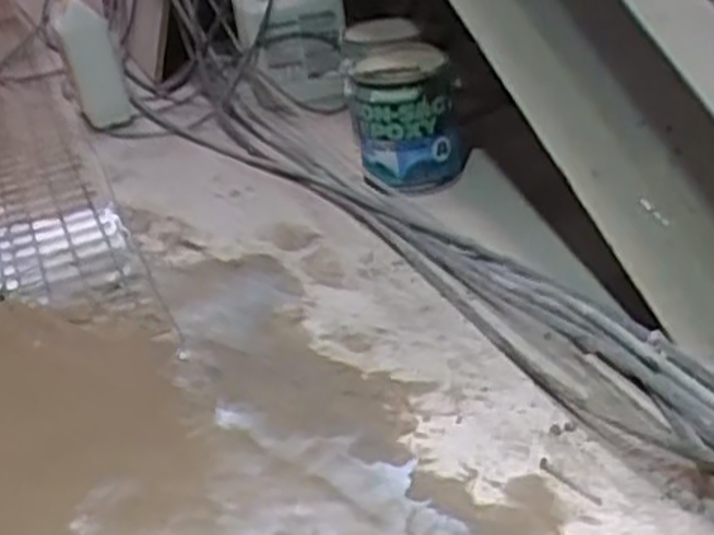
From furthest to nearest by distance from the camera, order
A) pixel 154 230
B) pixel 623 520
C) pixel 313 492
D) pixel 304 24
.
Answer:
1. pixel 304 24
2. pixel 154 230
3. pixel 313 492
4. pixel 623 520

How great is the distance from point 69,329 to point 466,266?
21.39 inches

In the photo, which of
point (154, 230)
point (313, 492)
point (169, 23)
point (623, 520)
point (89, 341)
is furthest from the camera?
point (169, 23)

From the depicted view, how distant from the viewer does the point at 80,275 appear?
1.43 m

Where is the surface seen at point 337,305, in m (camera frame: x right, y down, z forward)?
(-0.026, 0.051, 1.208)

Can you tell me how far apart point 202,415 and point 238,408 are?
42 millimetres

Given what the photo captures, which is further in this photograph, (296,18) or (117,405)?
(296,18)

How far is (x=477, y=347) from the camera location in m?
1.06

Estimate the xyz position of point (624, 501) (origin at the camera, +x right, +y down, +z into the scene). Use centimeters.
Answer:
(24.5, 21.4, 82.3)

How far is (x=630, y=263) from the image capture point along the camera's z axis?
0.99m

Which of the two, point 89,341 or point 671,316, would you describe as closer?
point 671,316

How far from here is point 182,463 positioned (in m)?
0.95

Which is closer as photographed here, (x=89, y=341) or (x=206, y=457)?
(x=206, y=457)

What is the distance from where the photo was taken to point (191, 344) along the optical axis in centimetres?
118.7

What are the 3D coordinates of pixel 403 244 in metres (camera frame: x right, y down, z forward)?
(0.067, -0.033, 1.297)

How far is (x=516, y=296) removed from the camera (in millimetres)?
1112

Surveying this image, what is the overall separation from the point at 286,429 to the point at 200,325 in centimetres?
28.6

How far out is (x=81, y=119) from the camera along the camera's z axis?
222.5 centimetres

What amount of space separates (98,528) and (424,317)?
451 mm

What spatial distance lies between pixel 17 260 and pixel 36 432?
0.51 m

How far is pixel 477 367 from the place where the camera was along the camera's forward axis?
1.03 m

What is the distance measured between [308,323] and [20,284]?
524 millimetres

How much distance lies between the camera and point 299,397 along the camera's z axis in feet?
3.45
